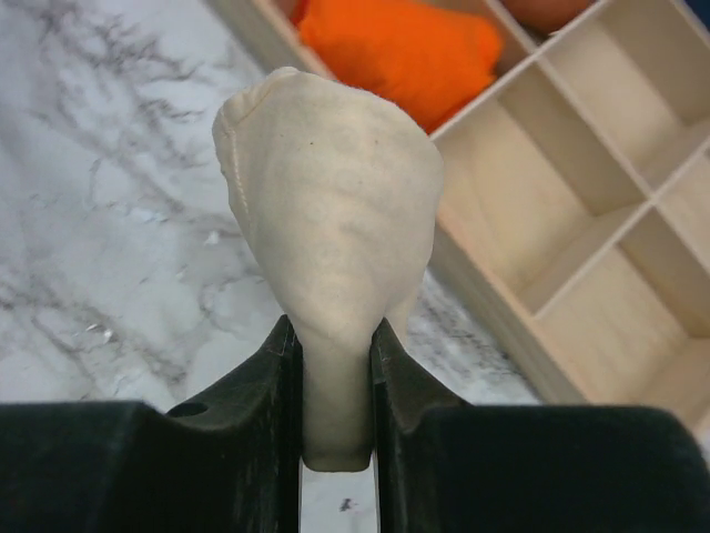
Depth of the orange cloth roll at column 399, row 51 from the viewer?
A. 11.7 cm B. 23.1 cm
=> B
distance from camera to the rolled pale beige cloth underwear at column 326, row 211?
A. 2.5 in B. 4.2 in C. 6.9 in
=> B
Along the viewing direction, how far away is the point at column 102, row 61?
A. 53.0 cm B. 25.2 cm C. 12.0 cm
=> B
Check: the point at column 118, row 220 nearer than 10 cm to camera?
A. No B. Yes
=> A
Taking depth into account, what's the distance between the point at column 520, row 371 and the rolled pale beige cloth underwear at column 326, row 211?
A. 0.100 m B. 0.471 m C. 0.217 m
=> C
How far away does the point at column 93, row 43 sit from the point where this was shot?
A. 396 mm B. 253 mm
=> B
